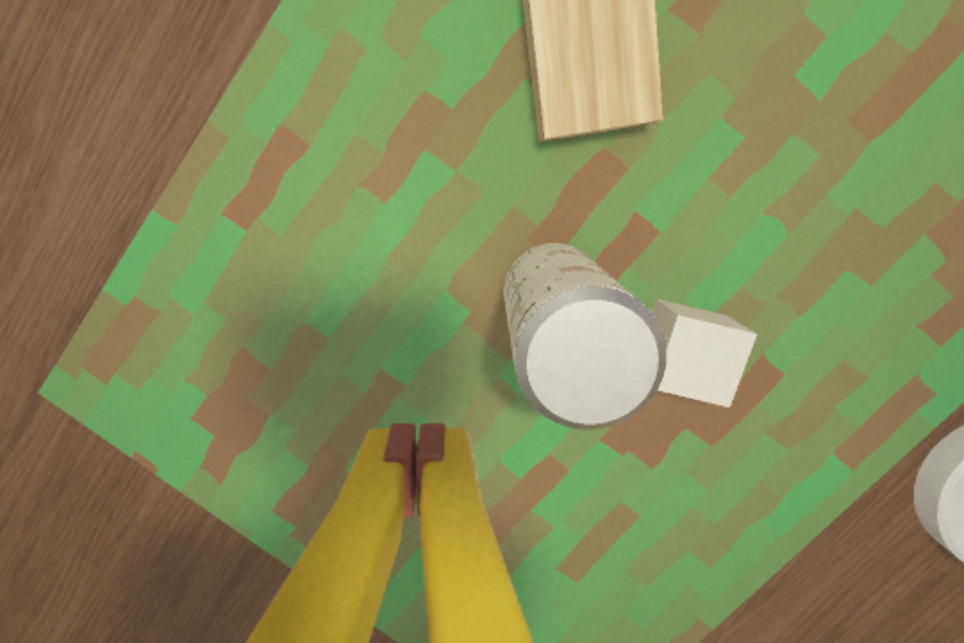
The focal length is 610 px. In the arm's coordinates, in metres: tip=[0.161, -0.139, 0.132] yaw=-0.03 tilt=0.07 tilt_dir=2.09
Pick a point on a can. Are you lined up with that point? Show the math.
Can: pixel (581, 340)
Spot straight below the gripper: (457, 283)
Gap right in the image ≈ 0.048 m
Gap up in the image ≈ 0.004 m
Image right, in the arm's axes = (cos(yaw), sin(yaw)) = (cos(-0.03), sin(-0.03)) = (1.000, -0.030)
Image up, in the arm's axes = (-sin(yaw), cos(yaw)) = (0.030, 1.000)
Move = gap right × image right + gap up × image up = 0.048 × (1.000, -0.030) + 0.004 × (0.030, 1.000) = (0.048, 0.003) m
New position = tip + move = (0.161, -0.139) + (0.048, 0.003) = (0.209, -0.136) m
Length of the move = √(0.048² + 0.003²) = 0.048 m
Lined up (within 0.02 m)? 0.048 ≥ 0.02, so no
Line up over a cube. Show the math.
Cube: pixel (702, 352)
Spot straight below the gripper: (457, 283)
Gap right in the image ≈ 0.123 m
Gap up in the image ≈ -0.028 m
Image right, in the arm's axes = (cos(yaw), sin(yaw)) = (cos(-0.03), sin(-0.03)) = (1.000, -0.030)
Image up, in the arm's axes = (-sin(yaw), cos(yaw)) = (0.030, 1.000)
Move = gap right × image right + gap up × image up = 0.123 × (1.000, -0.030) + (-0.028) × (0.030, 1.000) = (0.122, -0.032) m
New position = tip + move = (0.161, -0.139) + (0.122, -0.032) = (0.283, -0.171) m
Length of the move = √(0.122² + (-0.032)²) = 0.126 m
Lined up already (within 0.02 m)? 0.126 ≥ 0.02, so no
